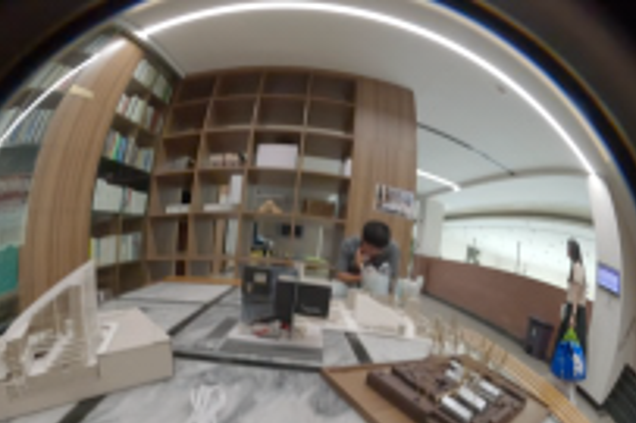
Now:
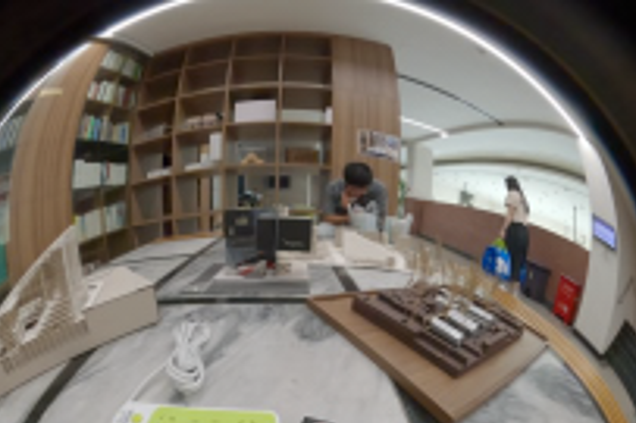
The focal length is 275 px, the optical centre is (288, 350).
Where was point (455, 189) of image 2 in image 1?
[463, 245]
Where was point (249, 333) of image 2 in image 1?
[264, 403]
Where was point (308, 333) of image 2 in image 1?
[323, 408]
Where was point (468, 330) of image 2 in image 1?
[476, 408]
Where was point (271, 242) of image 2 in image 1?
[288, 306]
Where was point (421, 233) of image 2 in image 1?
[428, 292]
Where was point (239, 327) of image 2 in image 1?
[255, 395]
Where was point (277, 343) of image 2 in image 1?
[293, 416]
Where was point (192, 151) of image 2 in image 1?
[212, 191]
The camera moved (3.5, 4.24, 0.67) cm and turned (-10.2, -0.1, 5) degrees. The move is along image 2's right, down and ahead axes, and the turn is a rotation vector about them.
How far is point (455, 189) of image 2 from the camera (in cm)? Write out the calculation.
Same point in image 1: (463, 245)
Lens distortion: too large to triangulate
Depth ≈ 541.2 cm
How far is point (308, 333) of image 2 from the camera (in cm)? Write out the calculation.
Same point in image 1: (323, 408)
Lens distortion: small
Without the rotation = (323, 408) rotated by (10.2, 0.1, -5) degrees = (325, 355)
Disparity in y = 355 − 333 = 22 px
Pixels from centre = 355 − 350 = 5 px
Depth = (focal length × move down − pixels from centre × move ahead) / disparity = (275 × 4.24 − 5 × 0.67) / 22 = (1166 − 3.35) / 22 = 1162.65 / 22 = 52.8 cm
